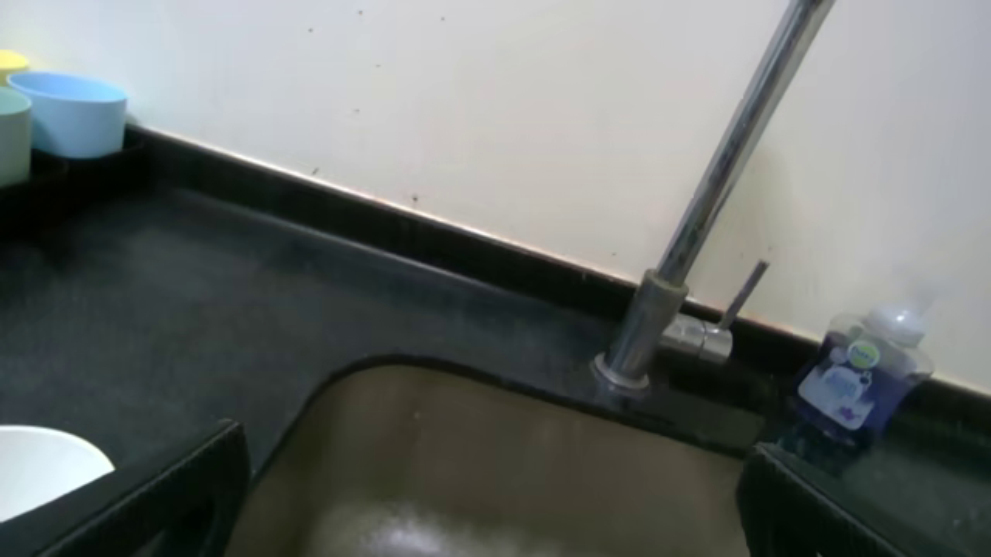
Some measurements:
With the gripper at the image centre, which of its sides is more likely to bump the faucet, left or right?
Right
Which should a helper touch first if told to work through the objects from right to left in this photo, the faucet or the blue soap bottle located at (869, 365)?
The blue soap bottle
